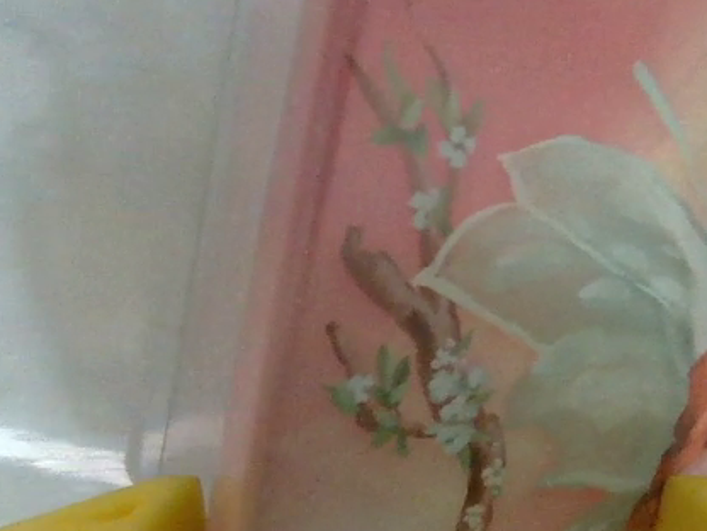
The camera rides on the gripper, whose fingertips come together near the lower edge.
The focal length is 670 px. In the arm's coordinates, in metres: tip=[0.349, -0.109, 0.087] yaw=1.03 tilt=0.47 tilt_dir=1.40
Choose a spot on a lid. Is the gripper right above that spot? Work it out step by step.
Lid: pixel (575, 189)
Where the gripper would land: (434, 512)
Error right in the image ≈ 0.016 m
Error up in the image ≈ 0.046 m
Image right, in the arm's axes = (cos(yaw), sin(yaw)) = (cos(1.03), sin(1.03)) = (0.515, 0.857)
Image up, in the arm's axes = (-sin(yaw), cos(yaw)) = (-0.857, 0.515)
Move = error right × image right + error up × image up = 0.016 × (0.515, 0.857) + 0.046 × (-0.857, 0.515) = (-0.031, 0.037) m
New position = tip + move = (0.349, -0.109) + (-0.031, 0.037) = (0.318, -0.072) m
Length of the move = √((-0.031)² + 0.037²) = 0.048 m
Lined up (within 0.02 m)? 0.048 ≥ 0.02, so no
